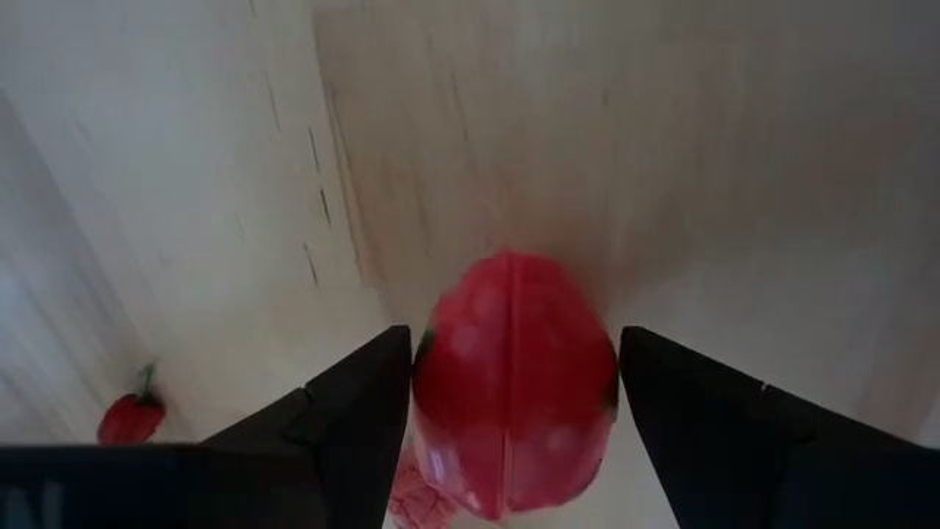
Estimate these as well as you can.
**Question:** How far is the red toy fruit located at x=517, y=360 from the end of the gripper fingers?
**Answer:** 21 mm

